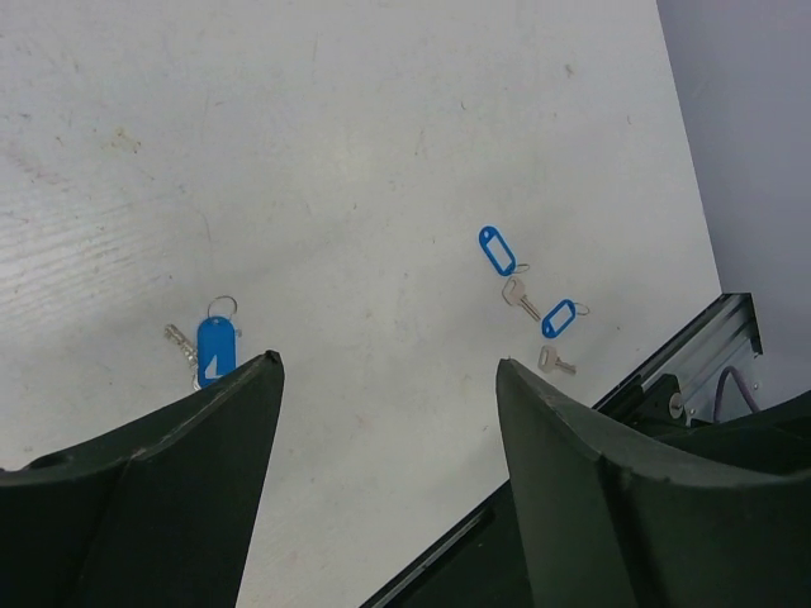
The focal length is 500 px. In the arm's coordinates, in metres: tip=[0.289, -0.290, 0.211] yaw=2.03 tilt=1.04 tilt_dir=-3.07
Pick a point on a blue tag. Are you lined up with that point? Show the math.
Blue tag: pixel (216, 332)
Spot straight below the gripper: (230, 346)
Error right in the picture ~ -0.009 m
Error up in the picture ~ 0.008 m
Picture right, in the arm's axes = (cos(yaw), sin(yaw)) = (cos(2.03), sin(2.03)) = (-0.443, 0.896)
Picture up, in the arm's axes = (-sin(yaw), cos(yaw)) = (-0.896, -0.443)
Move = error right * picture right + error up * picture up = -0.009 * (-0.443, 0.896) + 0.008 * (-0.896, -0.443) = (-0.003, -0.012) m
Goal = tip + move = (0.289, -0.290) + (-0.003, -0.012) = (0.286, -0.302) m
Distance to move = sqrt((-0.003)**2 + (-0.012)**2) = 0.012 m
Lined up (within 0.02 m)? 0.012 < 0.02, so yes
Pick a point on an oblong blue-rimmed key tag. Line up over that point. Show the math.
Oblong blue-rimmed key tag: pixel (497, 250)
Spot straight below the gripper: (230, 346)
Error right in the picture ~ 0.222 m
Error up in the picture ~ 0.081 m
Picture right, in the arm's axes = (cos(yaw), sin(yaw)) = (cos(2.03), sin(2.03)) = (-0.443, 0.896)
Picture up, in the arm's axes = (-sin(yaw), cos(yaw)) = (-0.896, -0.443)
Move = error right * picture right + error up * picture up = 0.222 * (-0.443, 0.896) + 0.081 * (-0.896, -0.443) = (-0.171, 0.163) m
Goal = tip + move = (0.289, -0.290) + (-0.171, 0.163) = (0.118, -0.127) m
Distance to move = sqrt((-0.171)**2 + 0.163**2) = 0.236 m
Lined up before the move (within 0.02 m)? 0.236 >= 0.02, so no
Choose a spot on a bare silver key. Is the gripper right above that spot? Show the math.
Bare silver key: pixel (513, 291)
Spot straight below the gripper: (230, 346)
Error right in the picture ~ 0.243 m
Error up in the picture ~ 0.046 m
Picture right, in the arm's axes = (cos(yaw), sin(yaw)) = (cos(2.03), sin(2.03)) = (-0.443, 0.896)
Picture up, in the arm's axes = (-sin(yaw), cos(yaw)) = (-0.896, -0.443)
Move = error right * picture right + error up * picture up = 0.243 * (-0.443, 0.896) + 0.046 * (-0.896, -0.443) = (-0.149, 0.197) m
Goal = tip + move = (0.289, -0.290) + (-0.149, 0.197) = (0.140, -0.093) m
Distance to move = sqrt((-0.149)**2 + 0.197**2) = 0.247 m
Lined up (within 0.02 m)? 0.247 >= 0.02, so no
